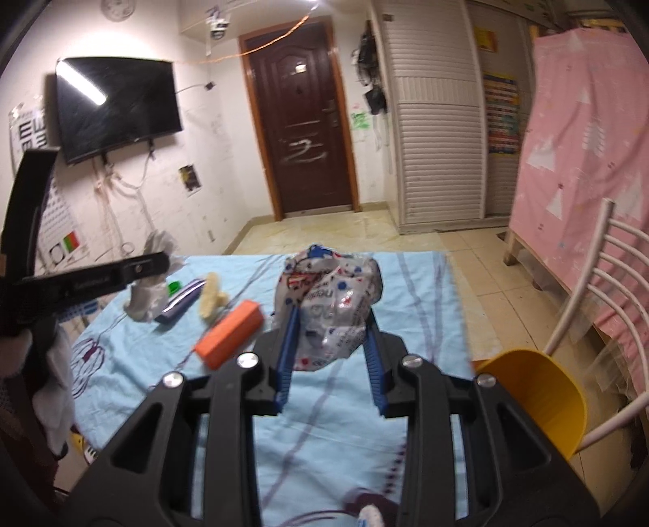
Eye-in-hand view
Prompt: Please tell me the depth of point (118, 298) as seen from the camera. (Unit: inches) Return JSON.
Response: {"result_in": 14.3}

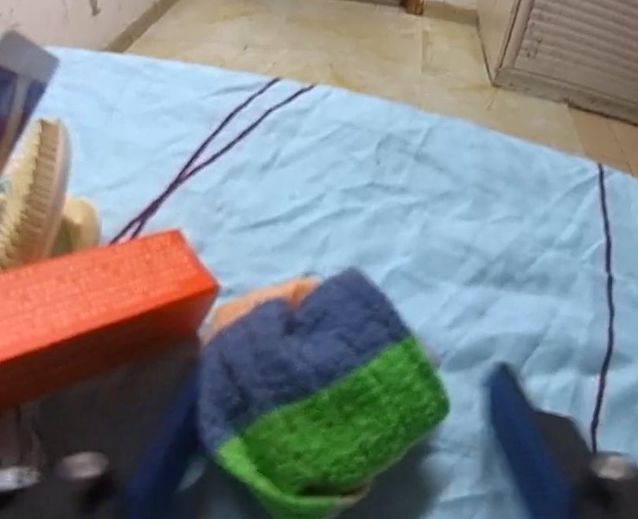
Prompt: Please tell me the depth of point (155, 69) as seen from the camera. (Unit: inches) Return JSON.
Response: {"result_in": 9.0}

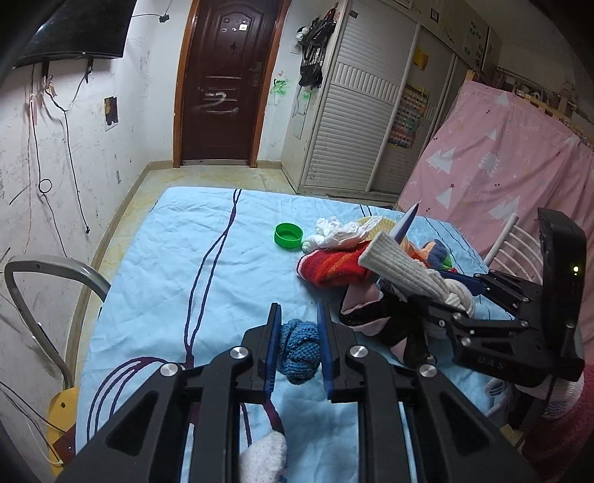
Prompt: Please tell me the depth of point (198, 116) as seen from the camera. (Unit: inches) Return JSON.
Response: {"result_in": 70.8}

